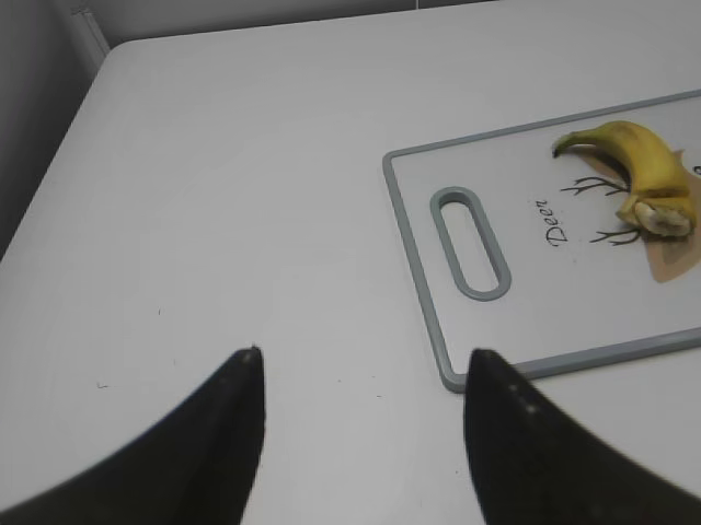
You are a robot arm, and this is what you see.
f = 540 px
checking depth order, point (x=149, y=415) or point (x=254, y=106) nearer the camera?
That's point (x=149, y=415).
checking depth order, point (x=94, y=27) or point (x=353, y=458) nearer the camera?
That's point (x=353, y=458).
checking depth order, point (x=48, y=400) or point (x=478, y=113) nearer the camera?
That's point (x=48, y=400).
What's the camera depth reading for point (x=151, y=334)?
The depth is 40.6 centimetres.
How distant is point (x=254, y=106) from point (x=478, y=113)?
They're about 23.4 centimetres apart.
